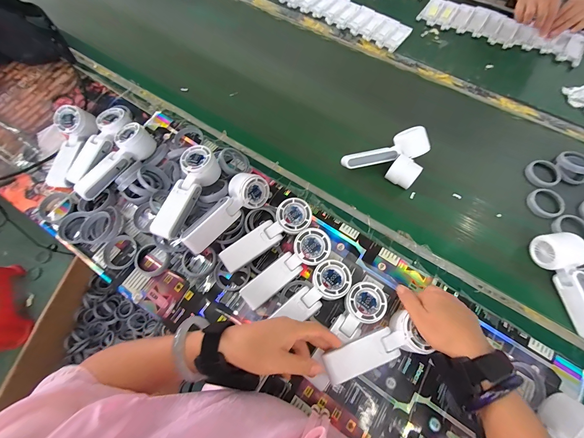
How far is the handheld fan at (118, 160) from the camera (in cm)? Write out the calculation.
Endpoints: (80, 197), (147, 131)
Actual size ≈ 18.3 cm
Size in the image = √((147 - 80)² + (197 - 131)²) = 94 px
Focal length ≈ 270 px
Distance from the camera = focal length × actual size / size in the image = 270 × 18.3 / 94 = 52.6 cm
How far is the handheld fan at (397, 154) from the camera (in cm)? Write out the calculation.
Endpoints: (341, 165), (425, 128)
Actual size ≈ 17.7 cm
Size in the image = √((425 - 341)² + (165 - 128)²) = 92 px
Distance from the camera = focal length × actual size / size in the image = 270 × 17.7 / 92 = 51.9 cm
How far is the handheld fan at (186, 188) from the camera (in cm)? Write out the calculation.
Endpoints: (208, 148), (167, 240)
Actual size ≈ 17.2 cm
Size in the image = √((208 - 167)² + (240 - 148)²) = 101 px
Distance from the camera = focal length × actual size / size in the image = 270 × 17.2 / 101 = 46.0 cm
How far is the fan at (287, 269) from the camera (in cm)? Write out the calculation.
Endpoints: (241, 297), (327, 235)
Actual size ≈ 17.0 cm
Size in the image = √((327 - 241)² + (297 - 235)²) = 106 px
Distance from the camera = focal length × actual size / size in the image = 270 × 17.0 / 106 = 43.3 cm
